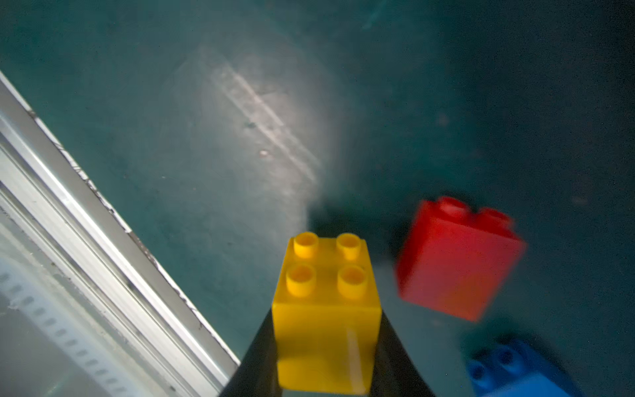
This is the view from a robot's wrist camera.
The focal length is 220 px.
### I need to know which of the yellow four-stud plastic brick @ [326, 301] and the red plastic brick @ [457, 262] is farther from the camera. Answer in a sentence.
My answer is the red plastic brick.

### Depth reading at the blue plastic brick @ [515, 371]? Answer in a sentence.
It's roughly 105 millimetres from the lens.

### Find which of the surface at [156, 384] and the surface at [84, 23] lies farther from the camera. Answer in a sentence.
It's the surface at [156, 384].

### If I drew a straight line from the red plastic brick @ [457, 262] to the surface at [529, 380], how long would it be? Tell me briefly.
Roughly 70 millimetres.

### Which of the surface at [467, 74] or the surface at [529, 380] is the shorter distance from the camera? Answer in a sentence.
The surface at [467, 74] is nearer.

